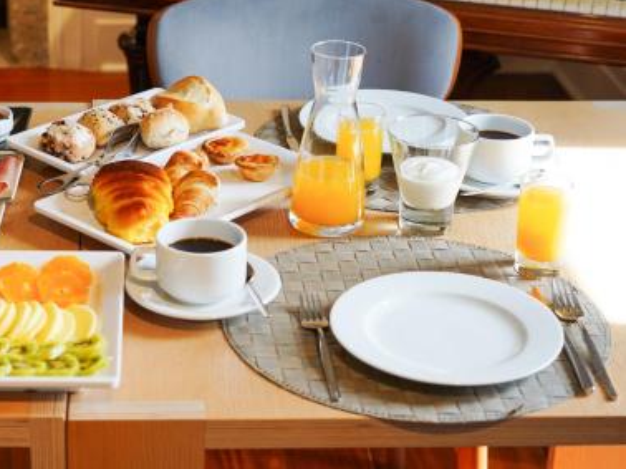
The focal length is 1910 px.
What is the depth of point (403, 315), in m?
1.94
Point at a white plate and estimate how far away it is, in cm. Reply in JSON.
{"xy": [226, 203], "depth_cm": 215.3}
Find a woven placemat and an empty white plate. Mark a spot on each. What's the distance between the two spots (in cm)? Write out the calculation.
Woven placemat: pixel (371, 383), depth ≈ 184.4 cm
Empty white plate: pixel (446, 328), depth ≈ 192.2 cm
Gap in the image plane ≈ 9.4 cm
Depth gap = 192.2 - 184.4 = 7.8 cm
Distance = √(gap in the image plane² + depth gap²) = √(9.4² + 7.8²) = 12.2 cm
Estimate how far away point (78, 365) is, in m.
1.81
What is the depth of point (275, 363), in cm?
186.1
